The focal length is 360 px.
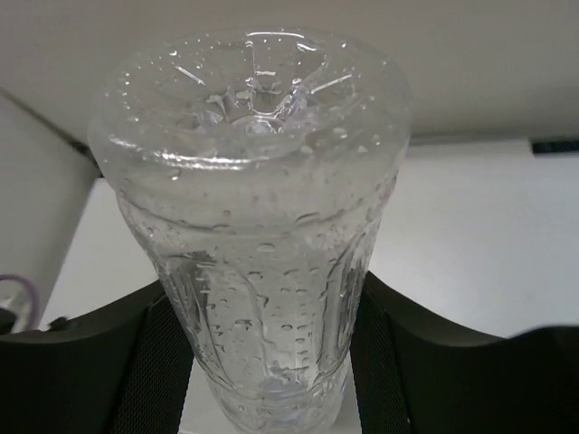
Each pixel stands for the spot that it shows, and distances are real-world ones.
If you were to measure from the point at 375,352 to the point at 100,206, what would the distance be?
0.942 metres

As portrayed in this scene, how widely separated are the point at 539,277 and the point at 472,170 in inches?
8.13

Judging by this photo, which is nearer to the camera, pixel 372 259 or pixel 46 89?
pixel 372 259

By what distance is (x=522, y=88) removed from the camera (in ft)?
1.768

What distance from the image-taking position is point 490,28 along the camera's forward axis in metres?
0.461

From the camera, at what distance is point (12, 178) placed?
0.761 metres

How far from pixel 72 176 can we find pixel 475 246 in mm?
930

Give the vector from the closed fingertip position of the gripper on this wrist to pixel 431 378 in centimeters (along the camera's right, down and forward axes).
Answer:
(2.8, 0.7, -9.6)

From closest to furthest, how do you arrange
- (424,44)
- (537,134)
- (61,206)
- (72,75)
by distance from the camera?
1. (424,44)
2. (537,134)
3. (72,75)
4. (61,206)

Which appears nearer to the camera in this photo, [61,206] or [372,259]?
[372,259]

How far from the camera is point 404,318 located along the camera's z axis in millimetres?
82

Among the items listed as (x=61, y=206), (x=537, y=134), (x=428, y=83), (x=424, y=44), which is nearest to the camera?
(x=424, y=44)

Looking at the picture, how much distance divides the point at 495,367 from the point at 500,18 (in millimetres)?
548

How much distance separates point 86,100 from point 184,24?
34.3 centimetres

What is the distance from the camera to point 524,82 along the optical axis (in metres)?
0.530

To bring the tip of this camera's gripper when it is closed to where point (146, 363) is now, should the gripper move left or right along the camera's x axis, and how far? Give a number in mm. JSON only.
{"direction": "left", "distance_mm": 28}

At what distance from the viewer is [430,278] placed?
569 mm

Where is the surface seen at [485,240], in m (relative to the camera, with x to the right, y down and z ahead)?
(0.315, 0.030, 0.567)

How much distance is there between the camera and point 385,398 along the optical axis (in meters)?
0.077

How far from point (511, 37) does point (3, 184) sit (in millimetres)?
962

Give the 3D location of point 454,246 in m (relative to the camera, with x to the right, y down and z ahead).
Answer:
(0.271, 0.039, 0.579)

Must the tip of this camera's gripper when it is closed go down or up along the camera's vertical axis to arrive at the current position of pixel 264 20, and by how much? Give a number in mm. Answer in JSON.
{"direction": "up", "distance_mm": 305}

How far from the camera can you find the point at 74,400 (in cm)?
6.0

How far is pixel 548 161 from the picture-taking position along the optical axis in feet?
1.932

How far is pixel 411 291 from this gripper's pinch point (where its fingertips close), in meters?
0.477

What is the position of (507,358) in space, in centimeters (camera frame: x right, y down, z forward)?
(2.4, 1.5, 3.9)

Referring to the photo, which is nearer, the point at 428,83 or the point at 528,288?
the point at 528,288
